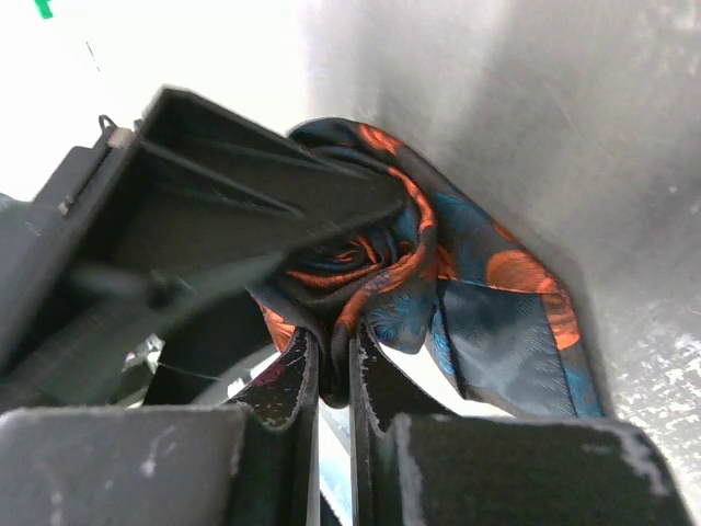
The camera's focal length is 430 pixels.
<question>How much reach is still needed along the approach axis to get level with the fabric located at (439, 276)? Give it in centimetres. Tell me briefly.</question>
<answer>1.2 cm.</answer>
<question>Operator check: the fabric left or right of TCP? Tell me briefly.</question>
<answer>Right.</answer>
